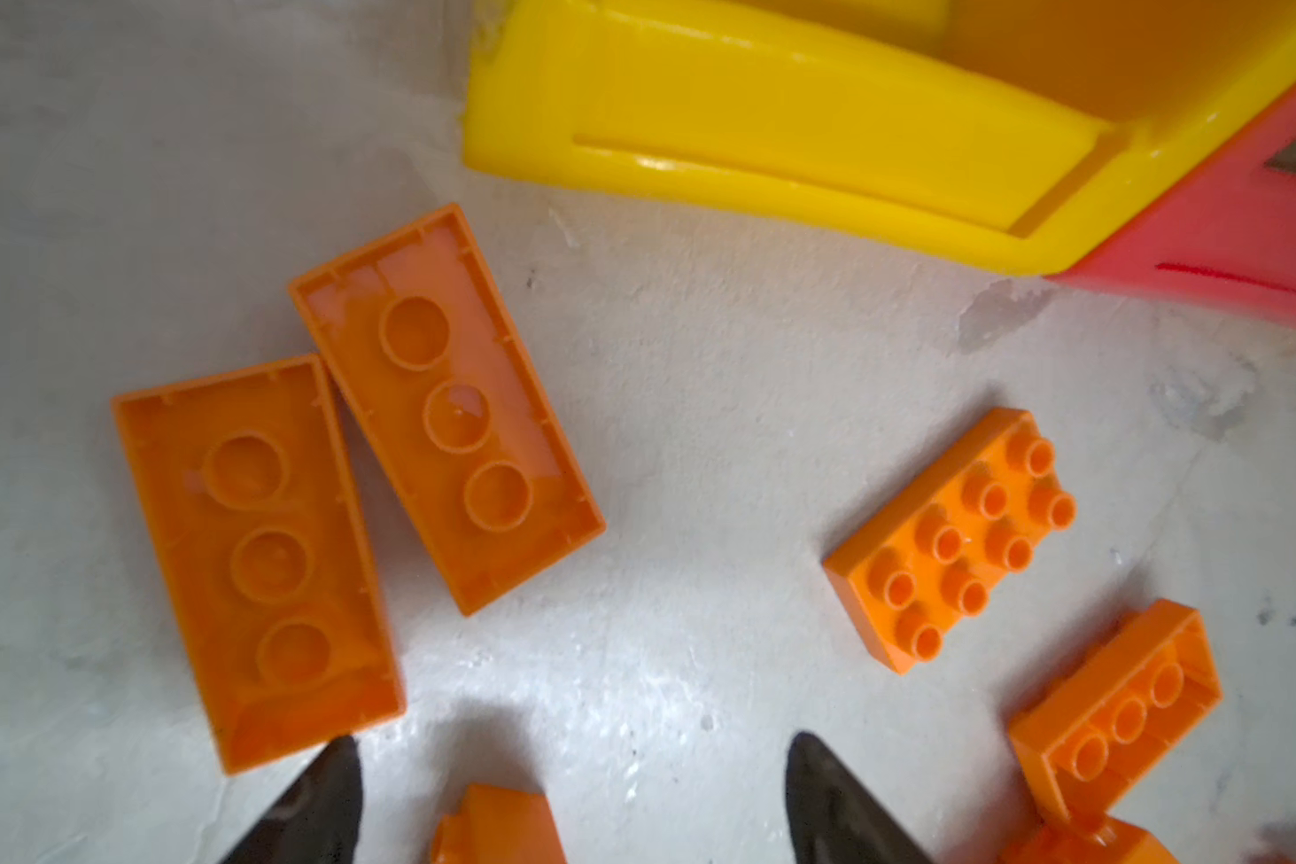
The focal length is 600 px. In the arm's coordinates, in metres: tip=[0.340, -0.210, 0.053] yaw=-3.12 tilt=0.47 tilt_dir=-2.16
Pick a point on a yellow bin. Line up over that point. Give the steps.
Yellow bin: pixel (950, 81)
Spot straight below the gripper: (517, 652)
Offset right in the picture ≈ 0.057 m
Offset up in the picture ≈ 0.099 m
Picture right, in the arm's axes = (cos(yaw), sin(yaw)) = (cos(-3.12), sin(-3.12)) = (-1.000, -0.022)
Picture up, in the arm's axes = (-sin(yaw), cos(yaw)) = (0.022, -1.000)
Move = offset right × picture right + offset up × picture up = 0.057 × (-1.000, -0.022) + 0.099 × (0.022, -1.000) = (-0.055, -0.100) m
Target = tip + move = (0.340, -0.210) + (-0.055, -0.100) = (0.285, -0.310) m
Distance to move = √((-0.055)² + (-0.100)²) = 0.114 m
Lined up before moving (within 0.02 m)? 0.114 ≥ 0.02, so no
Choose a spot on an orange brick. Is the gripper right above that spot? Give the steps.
Orange brick: pixel (236, 450)
Spot straight below the gripper: (517, 652)
Offset right in the picture ≈ -0.051 m
Offset up in the picture ≈ 0.045 m
Picture right, in the arm's axes = (cos(yaw), sin(yaw)) = (cos(-3.12), sin(-3.12)) = (-1.000, -0.022)
Picture up, in the arm's axes = (-sin(yaw), cos(yaw)) = (0.022, -1.000)
Move = offset right × picture right + offset up × picture up = -0.051 × (-1.000, -0.022) + 0.045 × (0.022, -1.000) = (0.052, -0.044) m
Target = tip + move = (0.340, -0.210) + (0.052, -0.044) = (0.392, -0.254) m
Distance to move = √(0.052² + (-0.044)²) = 0.068 m
Lined up (within 0.02 m)? 0.068 ≥ 0.02, so no
